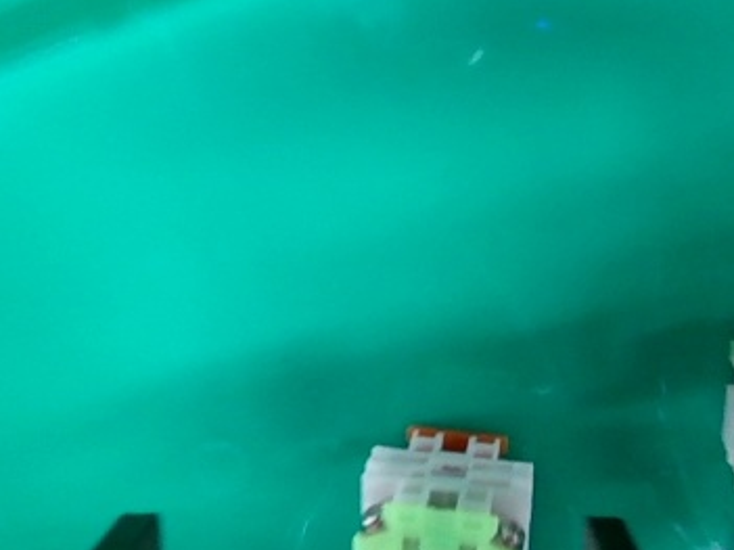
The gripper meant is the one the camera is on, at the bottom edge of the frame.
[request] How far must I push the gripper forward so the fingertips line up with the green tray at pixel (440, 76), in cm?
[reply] 0.7
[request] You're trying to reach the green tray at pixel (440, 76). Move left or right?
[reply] right
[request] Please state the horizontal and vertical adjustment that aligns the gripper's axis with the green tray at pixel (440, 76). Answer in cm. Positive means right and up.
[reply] [1.3, 9.4]
